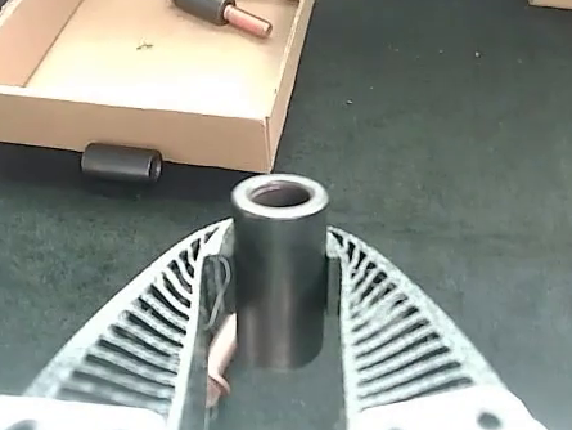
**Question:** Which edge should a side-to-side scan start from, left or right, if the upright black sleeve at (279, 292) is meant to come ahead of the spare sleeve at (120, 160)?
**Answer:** right

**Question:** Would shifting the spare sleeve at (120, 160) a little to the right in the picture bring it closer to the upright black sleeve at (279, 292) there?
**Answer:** yes

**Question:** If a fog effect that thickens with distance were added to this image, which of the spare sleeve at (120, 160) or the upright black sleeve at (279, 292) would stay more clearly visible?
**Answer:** the upright black sleeve

